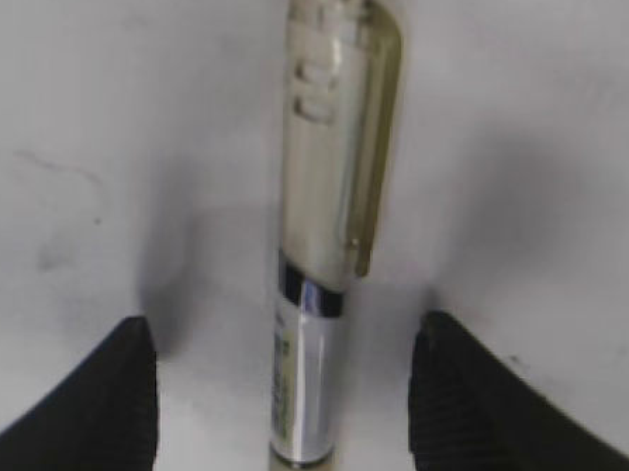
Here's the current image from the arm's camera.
The left/right gap between the gripper fingers and the pen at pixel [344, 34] measures 0.9 cm right.
